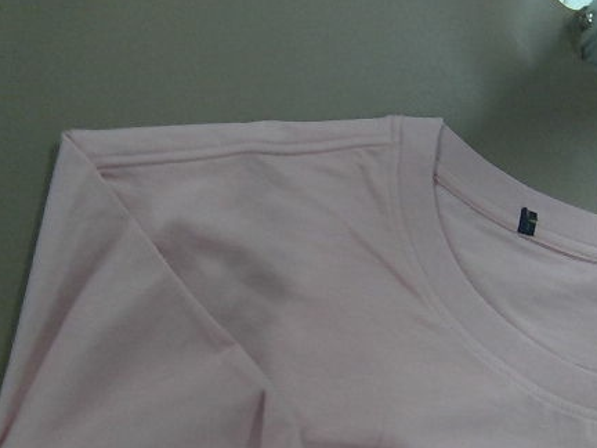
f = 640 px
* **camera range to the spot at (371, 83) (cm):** 28.9
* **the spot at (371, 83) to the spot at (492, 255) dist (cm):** 9.3
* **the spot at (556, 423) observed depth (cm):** 25.6
